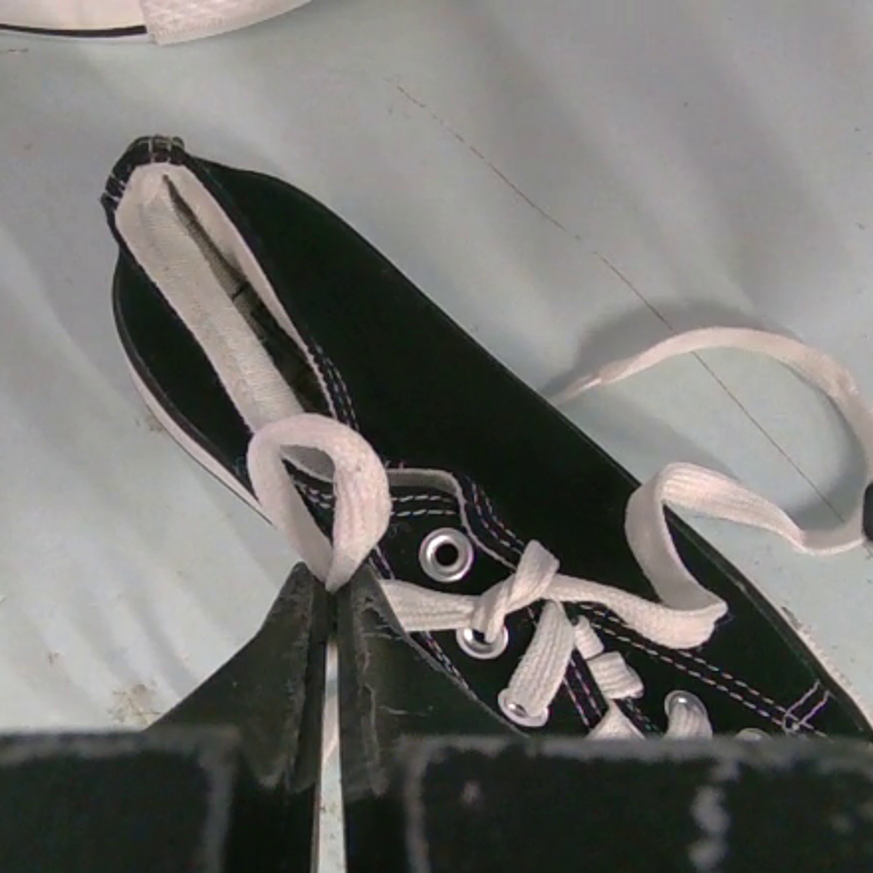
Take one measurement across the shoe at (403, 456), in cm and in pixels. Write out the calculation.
Actual size ≈ 19.4 cm
Opposite edges: (113, 287), (872, 731)
Size in pixels = sqrt((872 - 113)^2 + (731 - 287)^2) = 879 px
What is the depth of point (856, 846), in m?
0.031
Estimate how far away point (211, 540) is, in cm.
21.6
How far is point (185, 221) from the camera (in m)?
0.161
